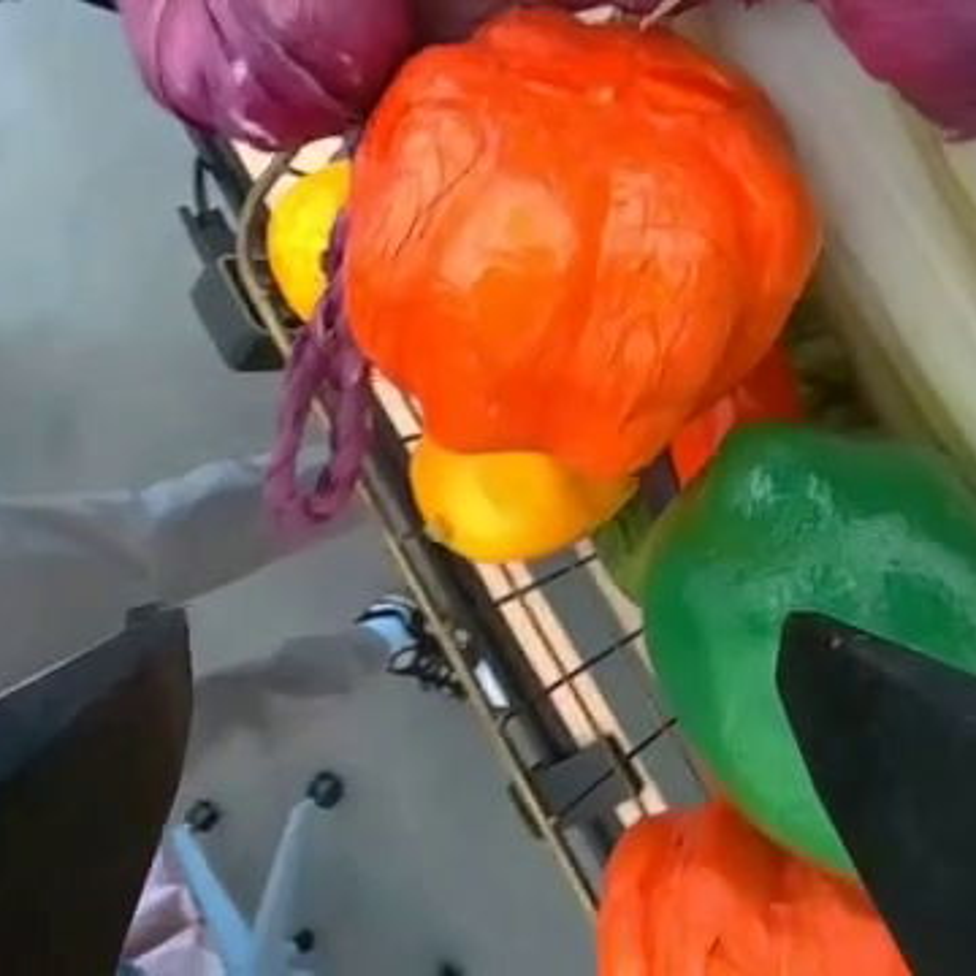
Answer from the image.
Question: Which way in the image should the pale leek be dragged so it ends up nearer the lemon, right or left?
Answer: Left

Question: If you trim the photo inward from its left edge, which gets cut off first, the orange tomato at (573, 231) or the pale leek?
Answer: The orange tomato

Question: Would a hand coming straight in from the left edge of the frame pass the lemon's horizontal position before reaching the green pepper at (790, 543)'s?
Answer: Yes

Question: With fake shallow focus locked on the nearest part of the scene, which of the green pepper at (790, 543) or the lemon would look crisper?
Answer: The green pepper

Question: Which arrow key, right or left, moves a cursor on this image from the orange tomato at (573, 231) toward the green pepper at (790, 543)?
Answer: Right

